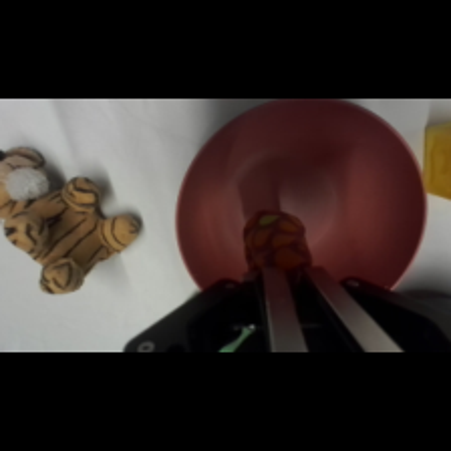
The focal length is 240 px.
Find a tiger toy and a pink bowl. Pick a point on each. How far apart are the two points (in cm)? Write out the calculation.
Tiger toy: pixel (67, 230), depth ≈ 21.4 cm
Pink bowl: pixel (355, 184), depth ≈ 20.2 cm
Offset in the image plane ≈ 25.0 cm
Depth offset = 21.4 − 20.2 = 1.2 cm
Straight-line distance = √(offset in the image plane² + depth offset²) = √(25.0² + 1.2²) = 25.0 cm
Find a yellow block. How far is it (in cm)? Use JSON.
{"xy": [437, 158], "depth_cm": 19.6}
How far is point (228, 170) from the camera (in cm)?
20.7
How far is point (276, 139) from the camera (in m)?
0.195
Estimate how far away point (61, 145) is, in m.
0.227
